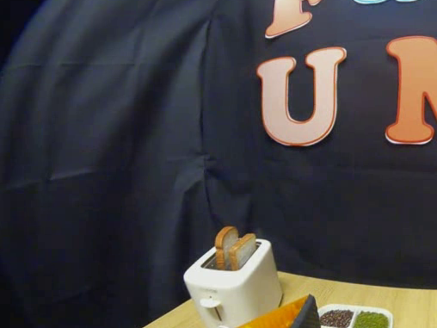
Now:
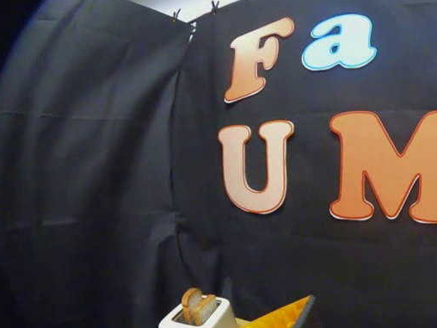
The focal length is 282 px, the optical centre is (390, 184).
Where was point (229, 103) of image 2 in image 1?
[270, 38]
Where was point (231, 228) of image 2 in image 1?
[268, 167]
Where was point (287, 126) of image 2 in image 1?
[339, 52]
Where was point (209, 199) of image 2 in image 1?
[243, 139]
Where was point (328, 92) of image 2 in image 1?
[381, 22]
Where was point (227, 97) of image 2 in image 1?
[268, 33]
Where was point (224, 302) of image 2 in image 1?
[264, 244]
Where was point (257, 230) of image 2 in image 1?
[298, 166]
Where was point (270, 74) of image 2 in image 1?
[316, 9]
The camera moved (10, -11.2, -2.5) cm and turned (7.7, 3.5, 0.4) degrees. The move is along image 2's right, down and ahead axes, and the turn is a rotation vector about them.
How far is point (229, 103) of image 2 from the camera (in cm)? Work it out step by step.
Same point in image 1: (270, 38)
Lens distortion: too large to triangulate
Estimated depth ~ 76.7 cm
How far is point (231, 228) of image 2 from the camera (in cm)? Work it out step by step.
Same point in image 1: (268, 167)
Lens distortion: too large to triangulate
Estimated depth ~ 80.5 cm
